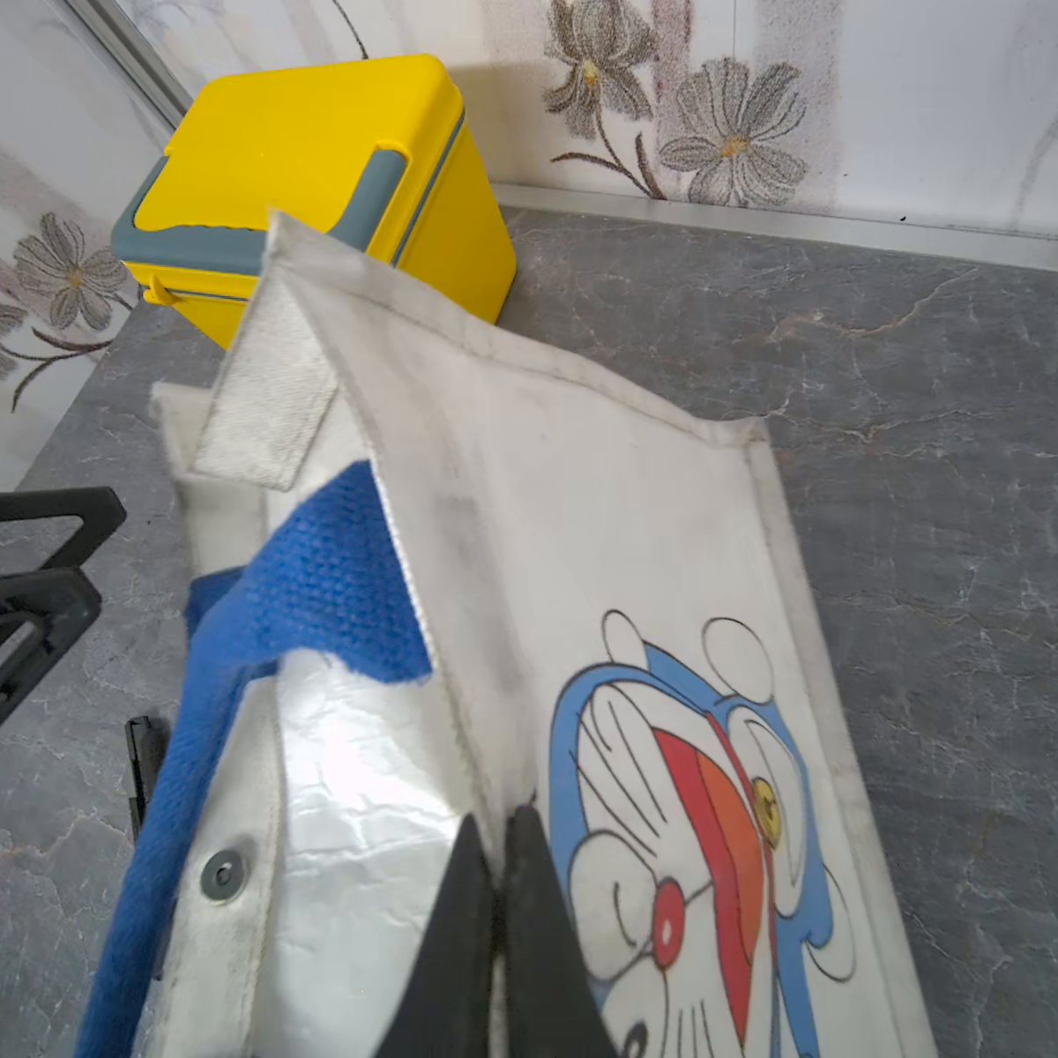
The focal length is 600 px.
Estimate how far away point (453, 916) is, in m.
0.072
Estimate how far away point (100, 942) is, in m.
0.389
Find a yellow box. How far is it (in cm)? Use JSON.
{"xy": [340, 145], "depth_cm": 33.5}
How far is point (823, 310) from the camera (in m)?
0.368
